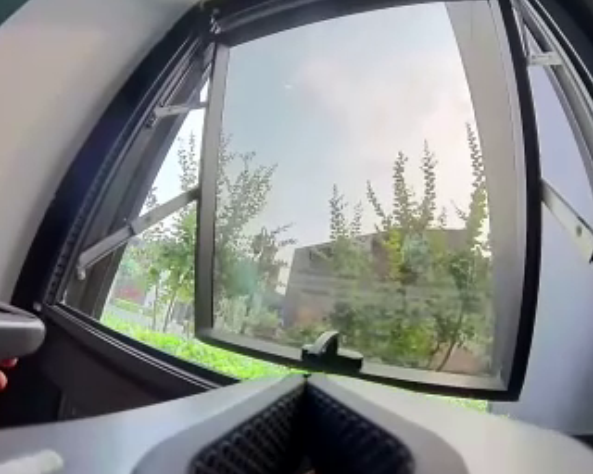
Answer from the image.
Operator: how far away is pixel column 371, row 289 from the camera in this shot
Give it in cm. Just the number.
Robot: 51.2
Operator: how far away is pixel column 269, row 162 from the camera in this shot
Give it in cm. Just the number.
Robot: 60.4
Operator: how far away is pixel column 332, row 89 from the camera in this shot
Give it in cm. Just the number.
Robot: 54.8
